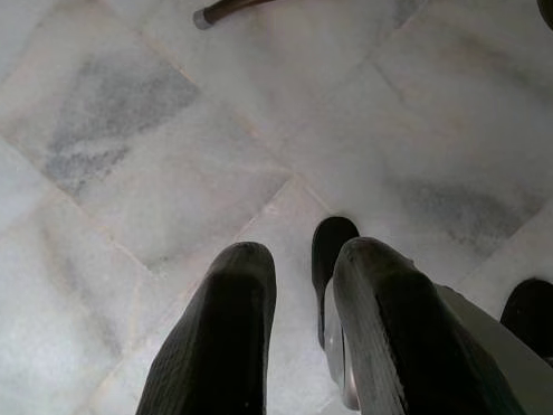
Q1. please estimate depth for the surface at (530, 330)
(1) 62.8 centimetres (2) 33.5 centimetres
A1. (1) 62.8 centimetres

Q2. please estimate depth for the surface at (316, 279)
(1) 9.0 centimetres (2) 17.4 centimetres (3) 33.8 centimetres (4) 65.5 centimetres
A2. (4) 65.5 centimetres

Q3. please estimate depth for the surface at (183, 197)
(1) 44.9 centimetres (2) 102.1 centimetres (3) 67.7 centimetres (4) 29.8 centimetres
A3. (3) 67.7 centimetres

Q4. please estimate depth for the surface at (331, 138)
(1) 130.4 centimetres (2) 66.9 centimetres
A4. (2) 66.9 centimetres

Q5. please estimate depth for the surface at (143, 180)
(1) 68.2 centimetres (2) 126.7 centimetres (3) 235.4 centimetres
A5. (1) 68.2 centimetres

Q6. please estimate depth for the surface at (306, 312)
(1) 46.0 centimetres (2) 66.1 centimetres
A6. (2) 66.1 centimetres

